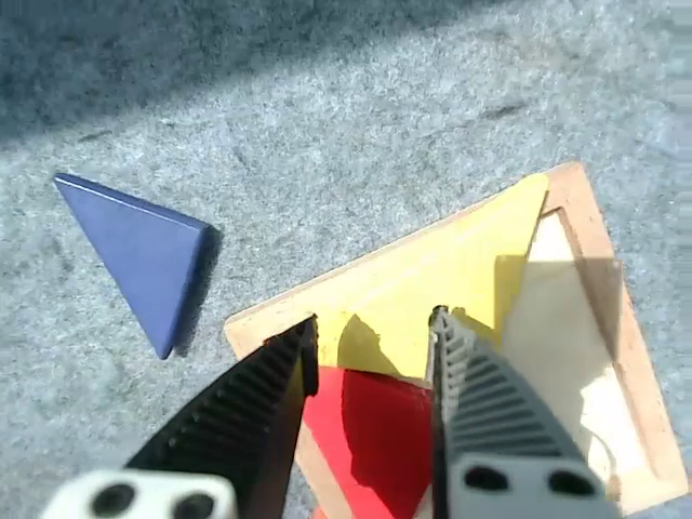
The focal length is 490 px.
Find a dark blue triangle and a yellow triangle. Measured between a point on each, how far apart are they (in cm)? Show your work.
Dark blue triangle: pixel (146, 254), depth: about 15.1 cm
Yellow triangle: pixel (454, 270), depth: about 15.2 cm
Gap across the image: about 9.5 cm
Depth gap = 15.2 - 15.1 = 0.1 cm
Straight-line distance = sqrt(gap across the image^2 + depth gap^2) = sqrt(9.5^2 + 0.1^2) = 9.5 cm
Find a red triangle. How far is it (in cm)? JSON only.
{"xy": [373, 427], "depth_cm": 16.5}
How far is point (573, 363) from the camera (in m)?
0.164
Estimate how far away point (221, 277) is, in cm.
16.3
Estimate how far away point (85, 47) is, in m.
0.146
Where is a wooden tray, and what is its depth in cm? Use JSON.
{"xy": [638, 368], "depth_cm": 15.9}
